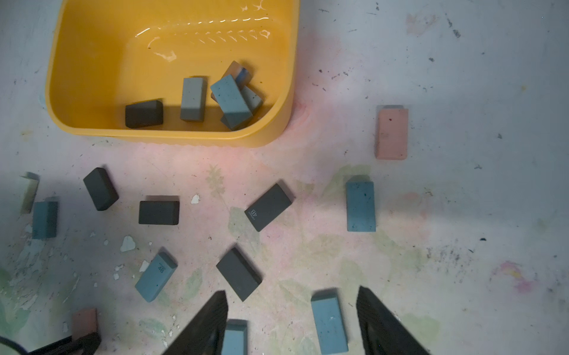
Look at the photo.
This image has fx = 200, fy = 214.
**From the camera's perspective, should a hand pushing the pink eraser located at <390, 148> sideways away from the gripper start on its left or right side?
Options: left | right**
left

**Dragging the teal eraser located at <192, 109> to the left in the image: toward the centre or away from the centre?
Options: away from the centre | toward the centre**
away from the centre

**Turn the photo upside down with a half-turn. Is the blue eraser located at <360, 198> then to the right or left of the teal eraser located at <192, 109>?
Options: left | right**
left

